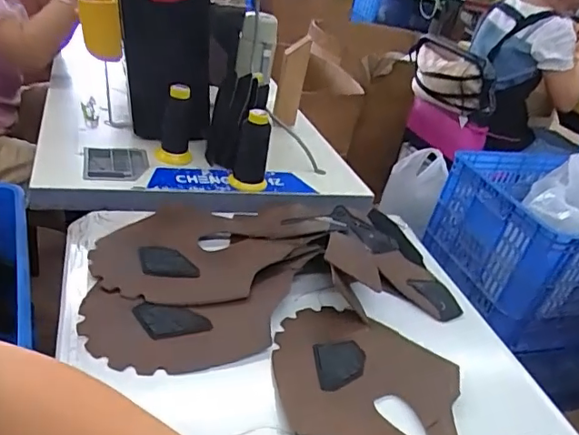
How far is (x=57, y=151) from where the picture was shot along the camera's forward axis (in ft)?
3.305

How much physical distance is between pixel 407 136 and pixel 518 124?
1.258 ft

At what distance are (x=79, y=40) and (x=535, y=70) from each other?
1.305 m

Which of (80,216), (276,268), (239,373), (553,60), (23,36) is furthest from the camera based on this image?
(553,60)

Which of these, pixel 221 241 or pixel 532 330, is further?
pixel 532 330

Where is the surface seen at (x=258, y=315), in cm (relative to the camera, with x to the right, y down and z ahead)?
(-3.5, 11.0, 58.7)

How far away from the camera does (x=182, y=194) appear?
0.755 meters

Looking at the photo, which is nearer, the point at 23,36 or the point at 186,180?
the point at 186,180

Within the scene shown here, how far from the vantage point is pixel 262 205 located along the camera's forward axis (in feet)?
2.578

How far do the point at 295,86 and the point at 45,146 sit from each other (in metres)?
0.515

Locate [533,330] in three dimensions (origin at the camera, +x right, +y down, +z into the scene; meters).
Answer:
(0.583, 0.272, 1.282)

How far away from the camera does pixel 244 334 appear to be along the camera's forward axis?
562 mm

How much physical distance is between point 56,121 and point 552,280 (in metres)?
1.093

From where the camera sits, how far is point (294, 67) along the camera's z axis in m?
1.021

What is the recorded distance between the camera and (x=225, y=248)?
2.181ft

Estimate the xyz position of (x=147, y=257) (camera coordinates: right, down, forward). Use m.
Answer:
(-0.174, 0.050, 0.632)

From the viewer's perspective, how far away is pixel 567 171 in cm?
141.8

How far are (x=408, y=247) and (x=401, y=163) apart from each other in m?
0.892

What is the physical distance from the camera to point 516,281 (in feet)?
4.055

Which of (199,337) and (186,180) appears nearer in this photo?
(199,337)

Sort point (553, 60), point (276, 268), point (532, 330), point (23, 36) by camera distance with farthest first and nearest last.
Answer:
point (553, 60) > point (532, 330) > point (23, 36) > point (276, 268)

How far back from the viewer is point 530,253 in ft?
3.874

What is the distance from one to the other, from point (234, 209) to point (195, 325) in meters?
0.246
